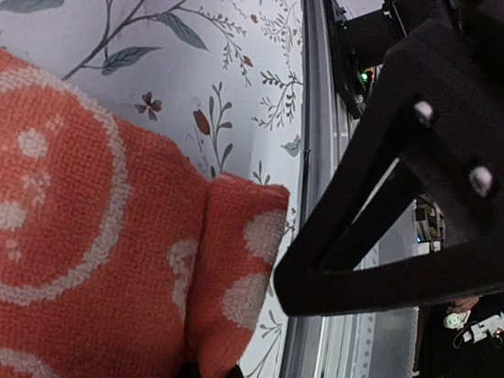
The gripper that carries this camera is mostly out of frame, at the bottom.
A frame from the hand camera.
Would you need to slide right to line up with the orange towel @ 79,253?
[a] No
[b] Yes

[a] No

